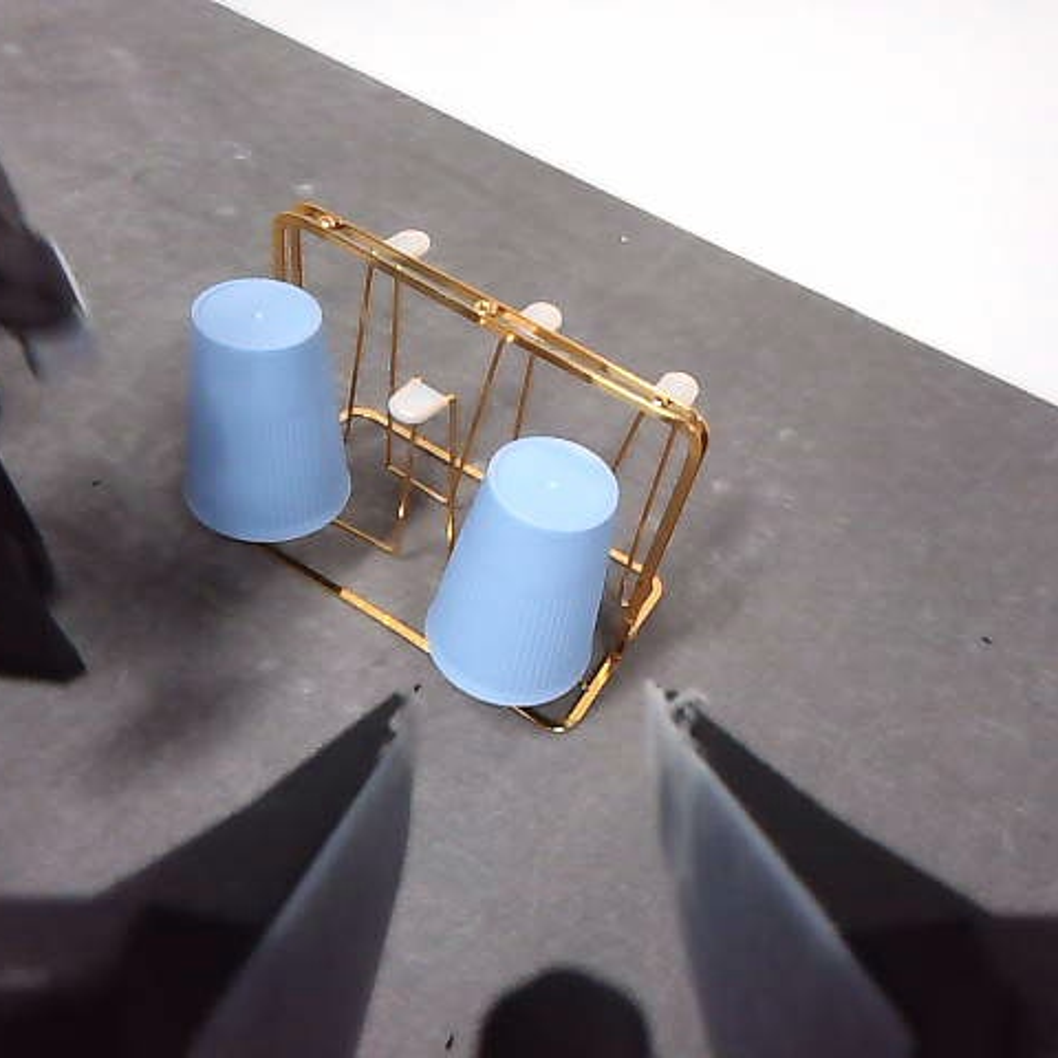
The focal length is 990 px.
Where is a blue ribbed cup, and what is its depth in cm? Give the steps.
Pixel: (265, 461)
Opposite edges: (267, 281), (267, 541)
Apparent size = 541 - 281 = 260 px
Actual size ≈ 12.0 cm
Depth = focal length × actual size / apparent size = 990 × 12.0 / 260 = 45.7 cm
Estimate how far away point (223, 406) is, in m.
0.417
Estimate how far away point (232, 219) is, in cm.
72.2
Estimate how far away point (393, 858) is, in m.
0.114
